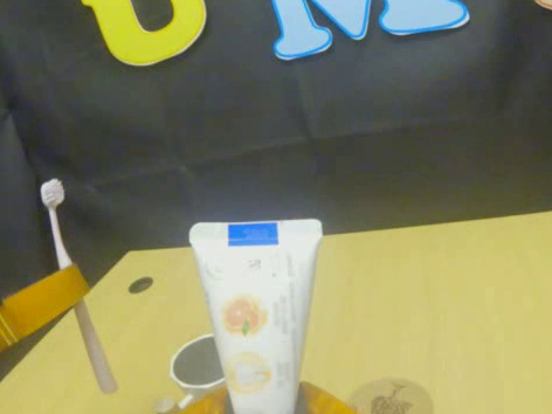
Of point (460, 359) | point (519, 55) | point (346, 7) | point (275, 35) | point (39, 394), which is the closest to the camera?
point (460, 359)

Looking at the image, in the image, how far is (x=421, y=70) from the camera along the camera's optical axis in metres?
0.588

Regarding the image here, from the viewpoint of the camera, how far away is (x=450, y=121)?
1.986ft

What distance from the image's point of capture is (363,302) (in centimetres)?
49.7

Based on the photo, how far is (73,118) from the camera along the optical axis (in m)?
0.909

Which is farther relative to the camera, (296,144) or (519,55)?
(296,144)

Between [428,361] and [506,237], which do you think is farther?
[506,237]

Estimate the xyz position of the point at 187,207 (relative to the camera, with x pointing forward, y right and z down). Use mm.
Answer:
(906, -215, 0)

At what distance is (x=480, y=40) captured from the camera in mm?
520

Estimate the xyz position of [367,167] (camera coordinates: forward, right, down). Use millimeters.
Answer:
(707, 176, -87)

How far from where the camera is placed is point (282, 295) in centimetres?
10.0

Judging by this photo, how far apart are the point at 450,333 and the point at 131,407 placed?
0.417m

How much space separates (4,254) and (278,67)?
0.971 meters

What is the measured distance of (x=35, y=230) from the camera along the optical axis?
102.1cm

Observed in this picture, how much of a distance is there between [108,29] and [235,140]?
47.1 cm

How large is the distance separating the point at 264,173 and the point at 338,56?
12.43 inches

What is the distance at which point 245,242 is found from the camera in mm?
98

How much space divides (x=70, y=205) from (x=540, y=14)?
129.6 cm

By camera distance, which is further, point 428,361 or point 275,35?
point 275,35

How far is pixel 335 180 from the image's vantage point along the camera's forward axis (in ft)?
2.448

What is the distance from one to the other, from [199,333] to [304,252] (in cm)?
48.7

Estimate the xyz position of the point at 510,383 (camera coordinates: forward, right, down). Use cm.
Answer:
(28.7, 24.0, 19.5)

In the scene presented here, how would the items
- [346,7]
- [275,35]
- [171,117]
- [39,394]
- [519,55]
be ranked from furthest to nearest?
[171,117]
[275,35]
[346,7]
[519,55]
[39,394]
